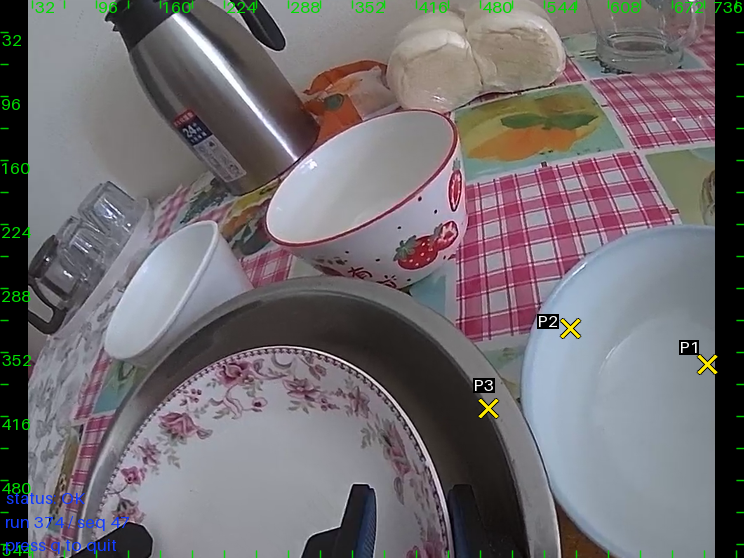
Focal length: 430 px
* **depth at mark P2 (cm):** 12.6
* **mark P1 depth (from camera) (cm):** 11.3
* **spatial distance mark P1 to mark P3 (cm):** 8.4
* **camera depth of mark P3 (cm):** 10.9
